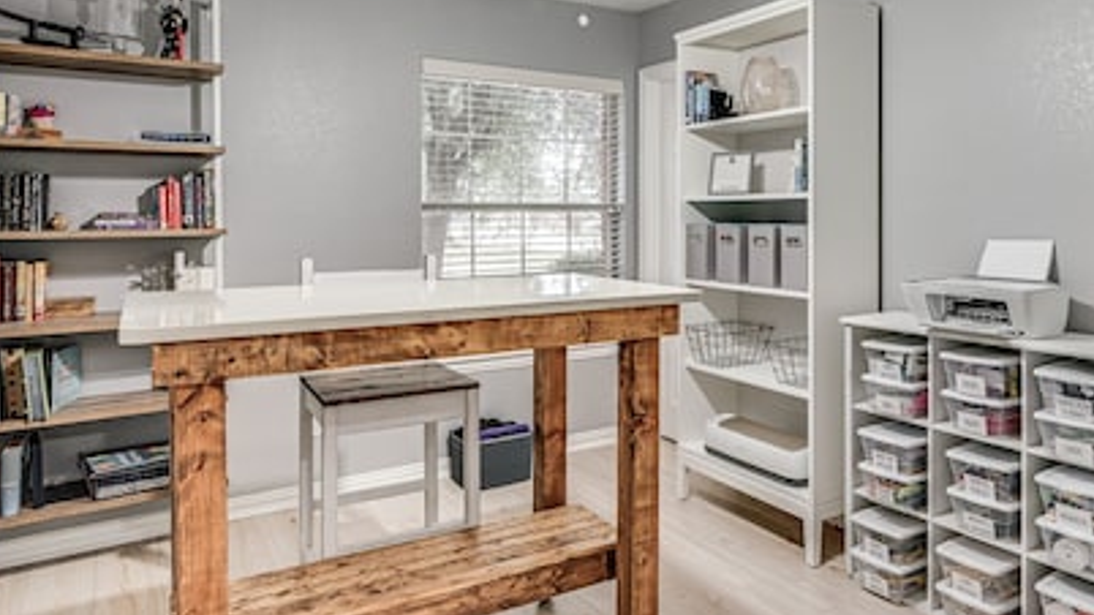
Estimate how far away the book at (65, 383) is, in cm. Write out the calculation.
Opposite edges: (62, 345), (66, 406)
Actual span ≈ 23.3 cm
Span in pixels = √((66 − 62)² + (406 − 345)²) = 61 px
Focal length ≈ 830 px
Depth = focal length × actual span ÷ span in pixels = 830 × 23.3 ÷ 61 = 317.0 cm
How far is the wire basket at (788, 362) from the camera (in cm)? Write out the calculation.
Opposite edges: (799, 335), (800, 390)
Actual span ≈ 23.5 cm
Span in pixels = √((800 − 799)² + (390 − 335)²) = 55 px
Depth = focal length × actual span ÷ span in pixels = 830 × 23.5 ÷ 55 = 354.6 cm
